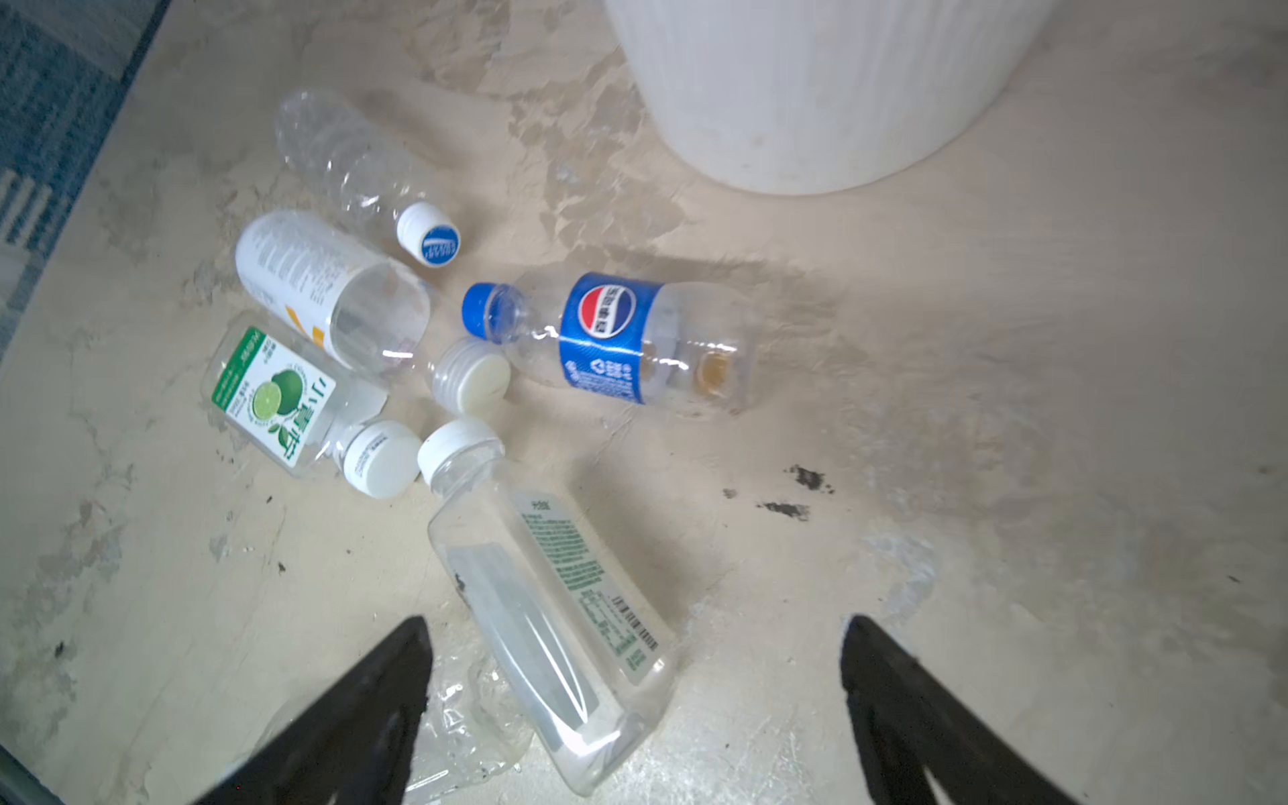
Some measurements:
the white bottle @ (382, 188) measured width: 55 millimetres.
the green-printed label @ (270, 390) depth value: 280 millimetres.
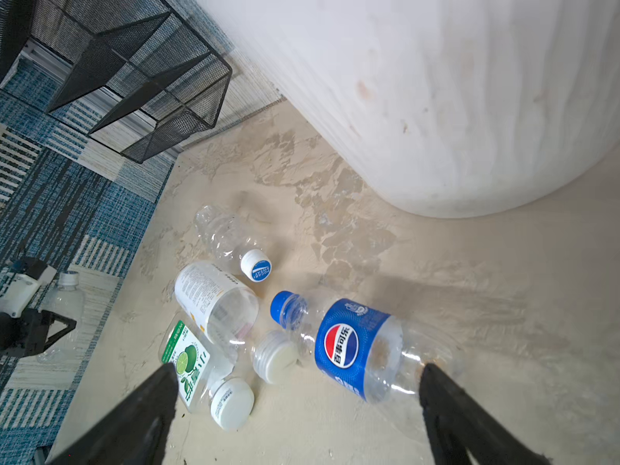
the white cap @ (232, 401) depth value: 251 millimetres.
